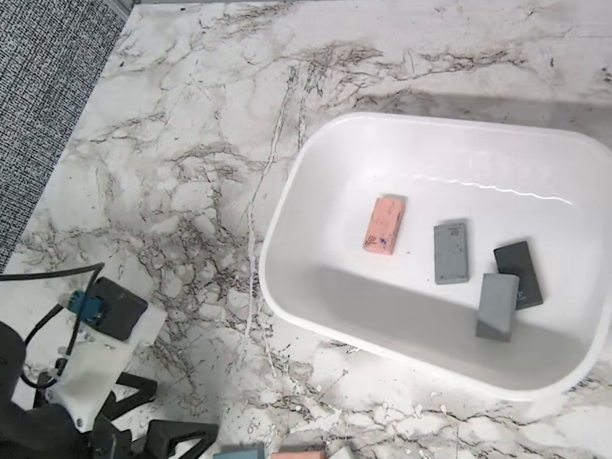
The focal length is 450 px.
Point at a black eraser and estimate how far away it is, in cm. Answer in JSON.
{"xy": [513, 258], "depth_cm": 33.6}
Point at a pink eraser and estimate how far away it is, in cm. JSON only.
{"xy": [387, 213], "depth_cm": 38.7}
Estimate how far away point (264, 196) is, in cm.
46.4
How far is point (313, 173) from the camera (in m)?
0.387
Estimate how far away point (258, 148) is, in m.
0.488
